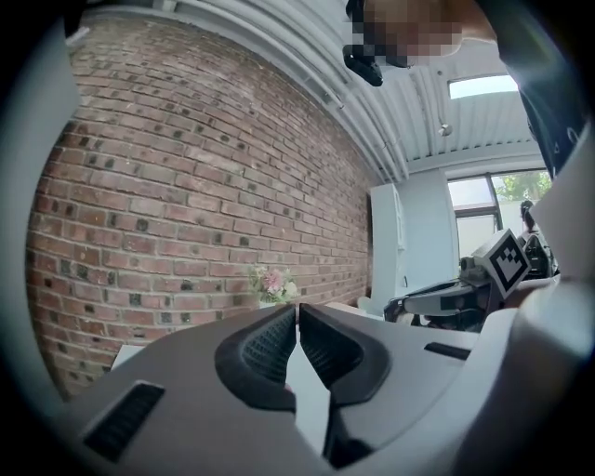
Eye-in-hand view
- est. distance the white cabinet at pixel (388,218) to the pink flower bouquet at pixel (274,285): 57 inches
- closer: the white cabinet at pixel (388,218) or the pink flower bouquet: the pink flower bouquet
